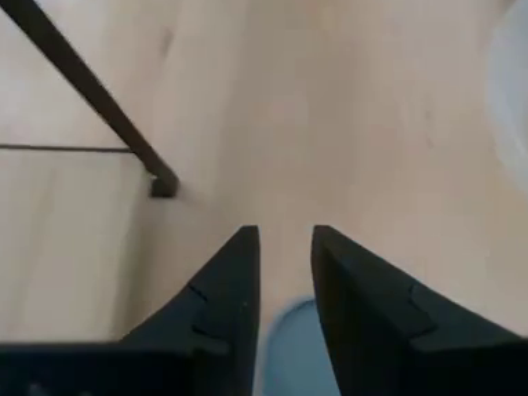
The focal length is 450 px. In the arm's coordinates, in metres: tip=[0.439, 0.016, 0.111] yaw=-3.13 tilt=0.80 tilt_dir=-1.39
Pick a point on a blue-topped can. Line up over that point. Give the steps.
Blue-topped can: pixel (294, 356)
Where the gripper would land: (314, 312)
Error right in the picture ≈ -0.011 m
Error up in the picture ≈ -0.020 m
Picture right, in the arm's axes = (cos(yaw), sin(yaw)) = (cos(-3.13), sin(-3.13)) = (-1.000, -0.012)
Picture up, in the arm's axes = (-sin(yaw), cos(yaw)) = (0.012, -1.000)
Move = error right × picture right + error up × picture up = -0.011 × (-1.000, -0.012) + (-0.020) × (0.012, -1.000) = (0.011, 0.020) m
New position = tip + move = (0.439, 0.016) + (0.011, 0.020) = (0.450, 0.036) m
Distance to move = √(0.011² + 0.020²) = 0.023 m
Already lined up (within 0.02 m)? 0.023 ≥ 0.02, so no
